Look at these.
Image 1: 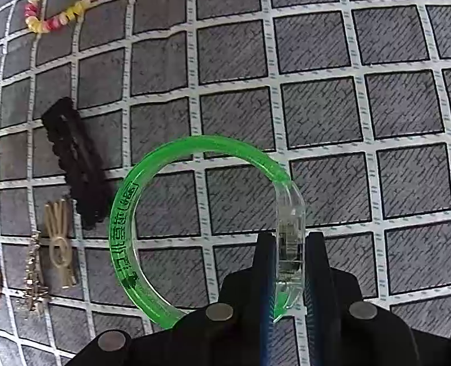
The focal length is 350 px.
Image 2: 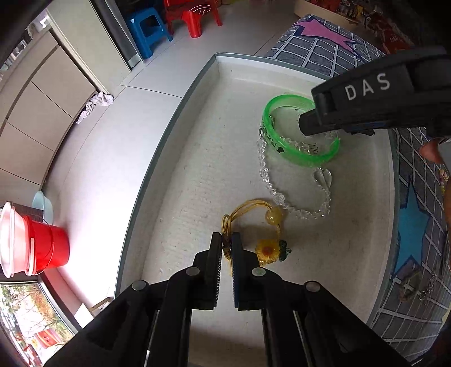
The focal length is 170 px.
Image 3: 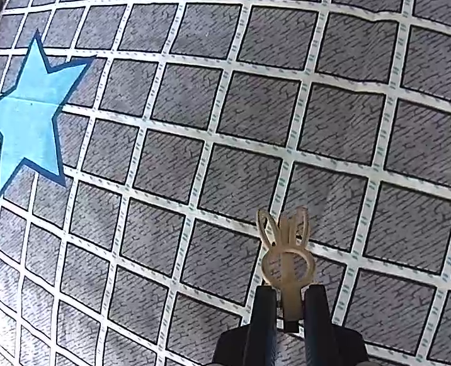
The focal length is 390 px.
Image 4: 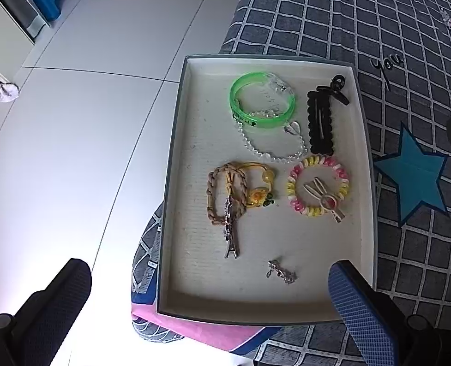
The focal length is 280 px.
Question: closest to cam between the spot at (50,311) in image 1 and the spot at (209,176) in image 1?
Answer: the spot at (209,176) in image 1

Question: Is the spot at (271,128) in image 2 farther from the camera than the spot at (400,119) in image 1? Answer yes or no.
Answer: no

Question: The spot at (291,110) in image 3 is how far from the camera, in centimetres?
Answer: 18.0 centimeters

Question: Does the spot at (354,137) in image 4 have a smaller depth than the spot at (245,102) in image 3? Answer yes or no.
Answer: no

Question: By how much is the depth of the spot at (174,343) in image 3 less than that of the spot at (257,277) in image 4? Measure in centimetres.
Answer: 8.1 centimeters

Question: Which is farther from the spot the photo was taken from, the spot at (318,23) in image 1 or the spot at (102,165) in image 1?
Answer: the spot at (102,165) in image 1

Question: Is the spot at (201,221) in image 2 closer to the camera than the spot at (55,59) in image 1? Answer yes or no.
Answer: yes

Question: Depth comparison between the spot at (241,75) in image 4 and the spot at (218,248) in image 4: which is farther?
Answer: the spot at (241,75) in image 4

